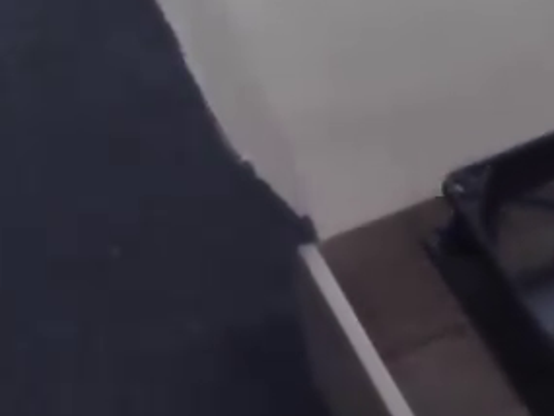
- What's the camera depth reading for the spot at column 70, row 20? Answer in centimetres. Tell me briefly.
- In camera coordinates, the spot at column 70, row 20 has a depth of 58.3 cm.
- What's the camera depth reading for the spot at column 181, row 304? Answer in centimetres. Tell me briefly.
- In camera coordinates, the spot at column 181, row 304 has a depth of 45.2 cm.
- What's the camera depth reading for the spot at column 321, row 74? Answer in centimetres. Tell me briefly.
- In camera coordinates, the spot at column 321, row 74 has a depth of 37.4 cm.
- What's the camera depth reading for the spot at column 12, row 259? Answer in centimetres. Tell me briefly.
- In camera coordinates, the spot at column 12, row 259 has a depth of 47.4 cm.
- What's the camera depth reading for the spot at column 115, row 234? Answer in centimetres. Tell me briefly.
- In camera coordinates, the spot at column 115, row 234 has a depth of 47.9 cm.
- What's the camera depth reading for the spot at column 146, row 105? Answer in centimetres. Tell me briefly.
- In camera coordinates, the spot at column 146, row 105 has a depth of 53.2 cm.
